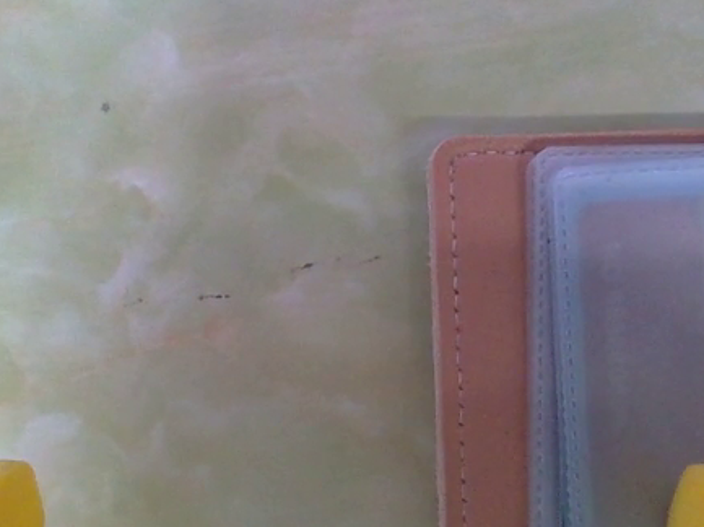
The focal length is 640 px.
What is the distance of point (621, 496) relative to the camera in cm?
10.0

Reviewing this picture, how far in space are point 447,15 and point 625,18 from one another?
0.03 m

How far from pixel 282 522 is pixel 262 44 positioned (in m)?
0.08

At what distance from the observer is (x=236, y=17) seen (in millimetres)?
115

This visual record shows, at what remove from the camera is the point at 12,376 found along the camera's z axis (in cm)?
11.4

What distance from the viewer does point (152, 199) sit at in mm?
114

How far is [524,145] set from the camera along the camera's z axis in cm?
10.8

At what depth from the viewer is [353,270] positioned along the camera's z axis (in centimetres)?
11.0

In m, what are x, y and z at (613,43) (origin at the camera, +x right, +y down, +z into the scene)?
(0.045, -0.038, 0.109)

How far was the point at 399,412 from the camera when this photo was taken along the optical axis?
10.8cm

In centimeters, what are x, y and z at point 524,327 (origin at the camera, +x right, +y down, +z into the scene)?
(2.8, 1.1, 10.5)

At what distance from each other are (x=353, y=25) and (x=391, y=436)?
0.235ft

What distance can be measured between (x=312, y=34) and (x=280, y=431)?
0.07 meters

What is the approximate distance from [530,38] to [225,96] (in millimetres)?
55

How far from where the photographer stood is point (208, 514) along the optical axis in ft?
0.36

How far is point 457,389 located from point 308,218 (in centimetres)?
3.8

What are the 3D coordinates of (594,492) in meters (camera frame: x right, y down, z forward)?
(0.038, 0.036, 0.101)

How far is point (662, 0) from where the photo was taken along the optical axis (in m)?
0.11
